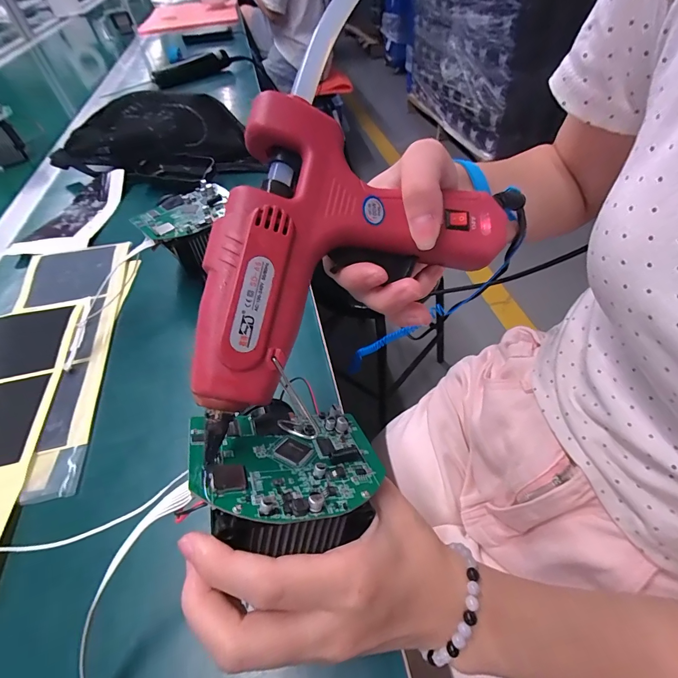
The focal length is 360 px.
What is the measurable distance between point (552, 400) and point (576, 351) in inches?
1.76

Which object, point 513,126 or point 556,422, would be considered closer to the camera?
point 556,422

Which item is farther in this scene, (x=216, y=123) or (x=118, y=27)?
(x=118, y=27)

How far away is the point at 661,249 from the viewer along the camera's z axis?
0.565 feet

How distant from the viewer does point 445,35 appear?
205.4 cm

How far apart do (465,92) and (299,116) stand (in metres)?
2.291

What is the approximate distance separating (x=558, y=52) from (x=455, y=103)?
2.204 ft

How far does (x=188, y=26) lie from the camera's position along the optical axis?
1.397m

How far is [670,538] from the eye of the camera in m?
0.223

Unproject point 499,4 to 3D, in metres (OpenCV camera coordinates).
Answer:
(0.700, -1.456, 1.548)

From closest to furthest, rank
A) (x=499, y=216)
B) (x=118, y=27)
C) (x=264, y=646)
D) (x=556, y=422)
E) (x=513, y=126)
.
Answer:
(x=264, y=646) → (x=499, y=216) → (x=556, y=422) → (x=118, y=27) → (x=513, y=126)

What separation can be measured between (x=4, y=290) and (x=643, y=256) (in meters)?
0.560

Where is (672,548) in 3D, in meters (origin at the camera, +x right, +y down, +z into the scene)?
(0.212, 0.133, 0.226)

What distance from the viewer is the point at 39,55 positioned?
153.1 centimetres

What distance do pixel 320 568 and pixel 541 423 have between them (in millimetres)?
233

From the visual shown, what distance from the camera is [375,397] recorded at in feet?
2.949

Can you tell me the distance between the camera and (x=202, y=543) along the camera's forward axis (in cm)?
13.6

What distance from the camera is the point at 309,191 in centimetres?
16.1

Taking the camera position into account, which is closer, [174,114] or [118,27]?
[174,114]

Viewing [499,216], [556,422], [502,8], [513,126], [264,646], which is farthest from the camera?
[513,126]

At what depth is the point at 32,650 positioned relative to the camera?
18.8cm

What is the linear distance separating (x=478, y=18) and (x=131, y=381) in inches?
88.00

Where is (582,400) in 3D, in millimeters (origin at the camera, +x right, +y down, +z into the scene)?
(183, 46, 268)
